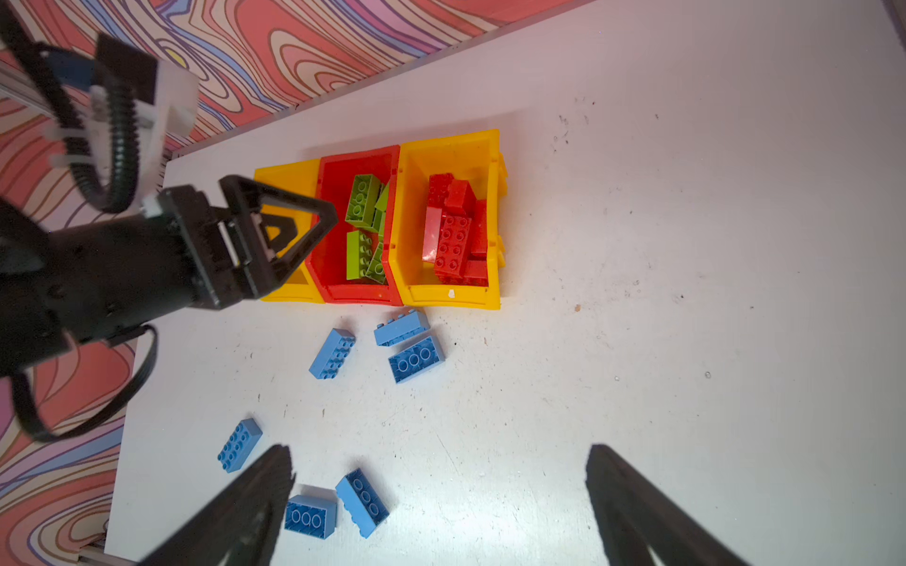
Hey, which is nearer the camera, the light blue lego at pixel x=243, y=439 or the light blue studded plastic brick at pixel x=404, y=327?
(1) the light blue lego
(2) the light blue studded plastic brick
2
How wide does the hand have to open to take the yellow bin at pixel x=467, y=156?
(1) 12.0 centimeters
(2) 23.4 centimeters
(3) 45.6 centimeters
1
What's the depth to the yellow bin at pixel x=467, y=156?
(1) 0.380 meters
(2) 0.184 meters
1
